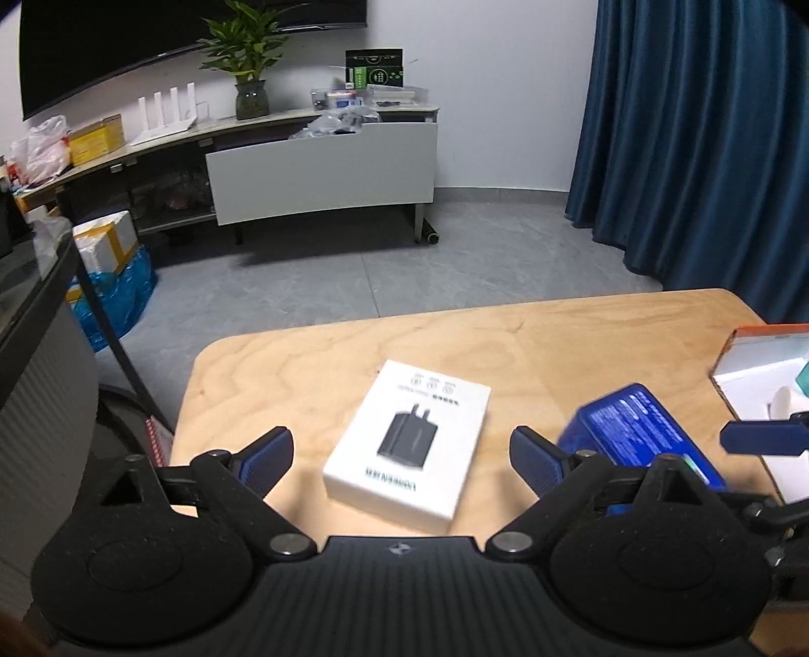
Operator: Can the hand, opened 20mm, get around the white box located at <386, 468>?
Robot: No.
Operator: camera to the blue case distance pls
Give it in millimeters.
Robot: 148
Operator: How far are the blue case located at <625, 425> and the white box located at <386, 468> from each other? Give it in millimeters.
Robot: 107
